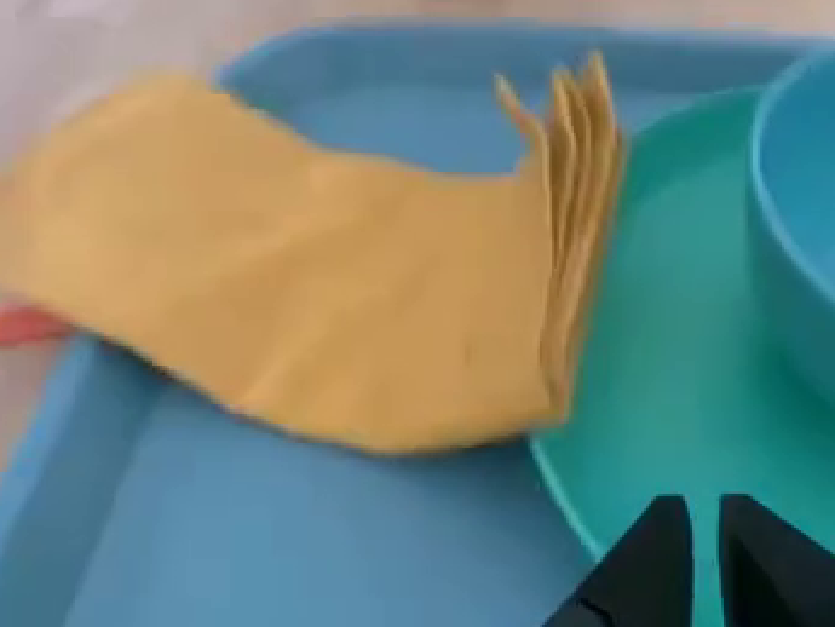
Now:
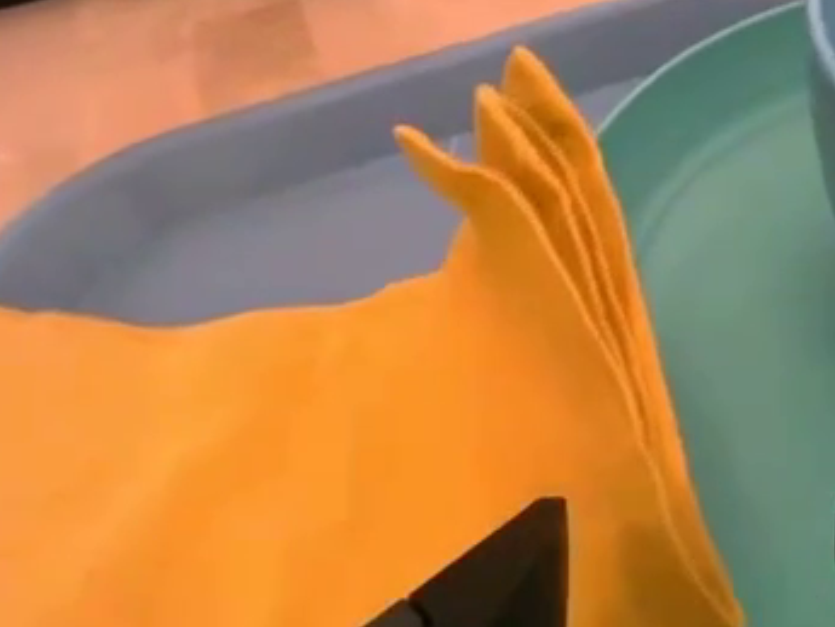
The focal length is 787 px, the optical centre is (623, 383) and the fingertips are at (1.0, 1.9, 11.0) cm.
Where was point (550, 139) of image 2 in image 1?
[587, 116]
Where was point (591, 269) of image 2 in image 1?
[568, 203]
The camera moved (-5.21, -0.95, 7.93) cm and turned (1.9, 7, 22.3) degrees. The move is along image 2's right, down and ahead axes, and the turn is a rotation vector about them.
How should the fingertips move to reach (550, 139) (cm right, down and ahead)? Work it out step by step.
Match in image 1: (587, 116)
Lens distortion: small
Without the rotation = (587, 116) rotated by (-1.9, -7, -22.3) degrees = (397, 191)
Parallax in x = 397 - 550 = -153 px
Pixels from centre = 397 - 623 = -226 px
Depth = (focal length × move right - pixels from centre × move ahead) / parallax = (787 × (-5.21) - (-226) × 7.93) / (-153) = (-4100.27 - (-1792.18)) / (-153) = -2308.09 / (-153) = 15.1 cm
Right of the camera = (x - centre x) × depth / focal length = (550 - 623) × 15.1 / 787 = -1.4 cm
Down from the camera = (y - centre y) × depth / focal length = (139 - 383) × 15.1 / 787 = -4.7 cm
Offset = (right, down, depth) - fingertips = (-1.4, -4.7, 15.1) - (1.0, 1.9, 11.0) = (-2.4, -6.6, 4.1) cm
Between the fingers? no
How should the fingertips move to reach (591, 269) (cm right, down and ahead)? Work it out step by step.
Match in image 1: (568, 203)
Lens distortion: small
Without the rotation = (568, 203) rotated by (-1.9, -7, -22.3) degrees = (412, 280)
Parallax in x = 412 - 591 = -179 px
Pixels from centre = 412 - 623 = -211 px
Depth = (focal length × move right - pixels from centre × move ahead) / parallax = (787 × (-5.21) - (-211) × 7.93) / (-179) = (-4100.27 - (-1673.23)) / (-179) = -2427.04 / (-179) = 13.6 cm
Right of the camera = (x - centre x) × depth / focal length = (591 - 623) × 13.6 / 787 = -0.6 cm
Down from the camera = (y - centre y) × depth / focal length = (269 - 383) × 13.6 / 787 = -2.0 cm
Offset = (right, down, depth) - fingertips = (-0.6, -2.0, 13.6) - (1.0, 1.9, 11.0) = (-1.6, -3.9, 2.6) cm
Between the fingers? no
